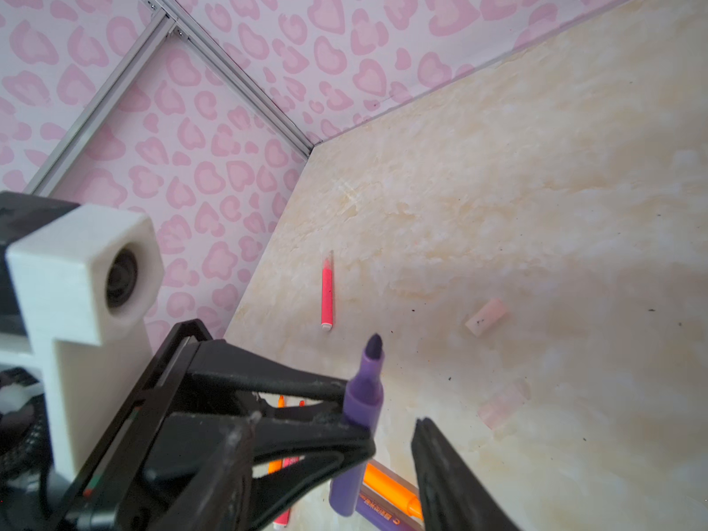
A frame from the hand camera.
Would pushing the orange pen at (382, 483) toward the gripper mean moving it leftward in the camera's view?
yes

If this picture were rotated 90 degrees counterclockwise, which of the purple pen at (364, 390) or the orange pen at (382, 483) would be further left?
the purple pen

